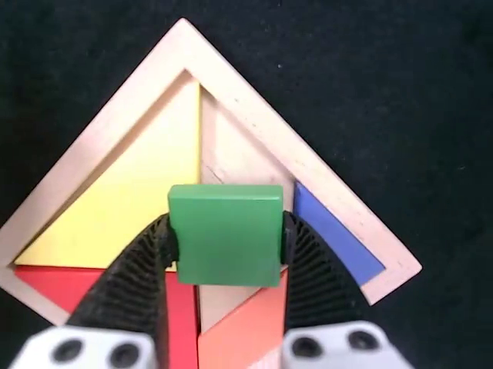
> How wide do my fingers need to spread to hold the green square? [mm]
Maybe 35mm.
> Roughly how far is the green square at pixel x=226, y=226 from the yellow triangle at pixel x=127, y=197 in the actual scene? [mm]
They're about 40mm apart.
